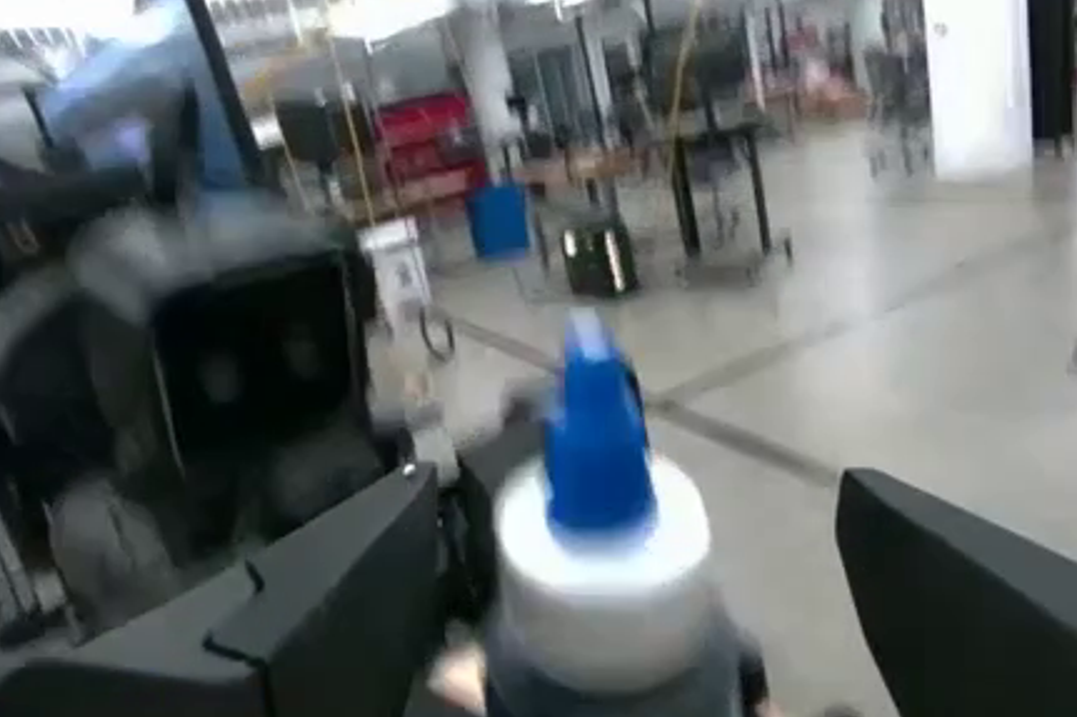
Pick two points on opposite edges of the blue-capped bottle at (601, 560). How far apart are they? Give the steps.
Physical size ≈ 2.7 cm
Edge pixels: (501, 560), (708, 560)
Apparent size = 708 - 501 = 207 px
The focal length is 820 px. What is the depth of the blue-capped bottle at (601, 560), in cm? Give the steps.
Distance from the camera = focal length · physical size / apparent size = 820 · 2.7 / 207 = 10.7 cm
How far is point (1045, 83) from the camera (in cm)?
579.4
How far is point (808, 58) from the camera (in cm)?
597.9
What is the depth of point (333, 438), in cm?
18.8
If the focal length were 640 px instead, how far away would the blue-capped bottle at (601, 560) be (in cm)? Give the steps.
Distance from the camera = focal length · physical size / apparent size = 640 · 2.7 / 207 = 8.3 cm
